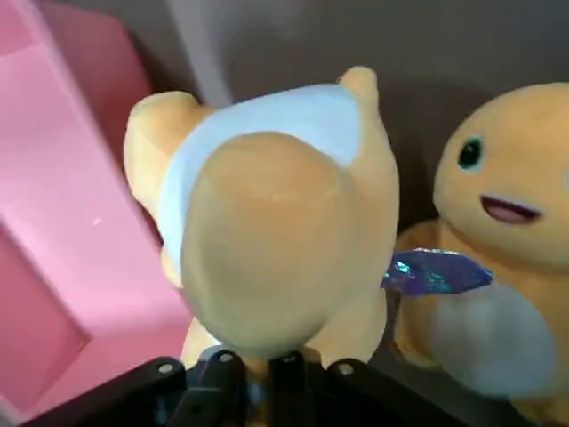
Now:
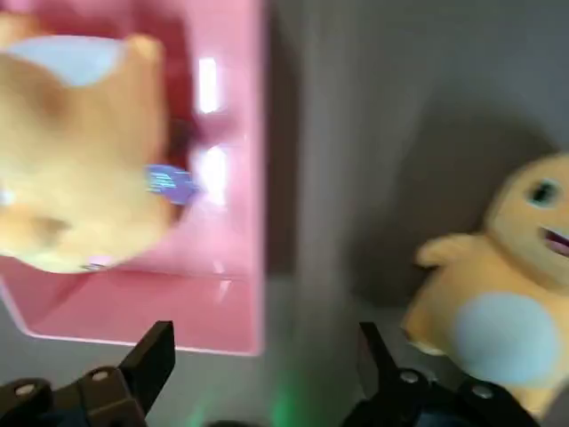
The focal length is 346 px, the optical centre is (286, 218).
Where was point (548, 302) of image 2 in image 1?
[519, 283]
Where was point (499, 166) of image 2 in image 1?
[431, 136]
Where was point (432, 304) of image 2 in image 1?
[410, 310]
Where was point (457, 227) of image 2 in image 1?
[414, 215]
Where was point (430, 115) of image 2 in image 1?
hidden
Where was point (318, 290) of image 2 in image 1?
hidden
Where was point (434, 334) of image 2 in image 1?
[419, 344]
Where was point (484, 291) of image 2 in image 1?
hidden
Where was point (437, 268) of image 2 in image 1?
hidden
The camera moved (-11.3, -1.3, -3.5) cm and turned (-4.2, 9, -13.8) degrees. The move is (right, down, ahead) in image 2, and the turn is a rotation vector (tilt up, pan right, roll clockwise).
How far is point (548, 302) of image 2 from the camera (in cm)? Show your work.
In image 1: (519, 283)
Lens distortion: small
With the camera's turn undone = (519, 283) rotated by (4.2, -9, 13.8) degrees = (428, 295)
Shift in x = 428 − 548 = -120 px
Pixels from centre = 428 − 286 = 142 px
Depth = (focal length × move right − pixels from centre × move ahead) ÷ shift = (346 × (-11.3) − 142 × (-3.5)) ÷ (-120) = (-3909.8 − (-497)) ÷ (-120) = -3412.8 ÷ (-120) = 28.4 cm
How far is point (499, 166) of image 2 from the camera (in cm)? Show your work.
In image 1: (431, 136)
Lens distortion: small
With the camera's turn undone = (431, 136) rotated by (4.2, -9, 13.8) degrees = (390, 144)
Shift in x = 390 − 499 = -109 px
Pixels from centre = 390 − 286 = 104 px
Depth = (focal length × move right − pixels from centre × move ahead) ÷ shift = (346 × (-11.3) − 104 × (-3.5)) ÷ (-109) = (-3909.8 − (-364)) ÷ (-109) = -3545.8 ÷ (-109) = 32.5 cm
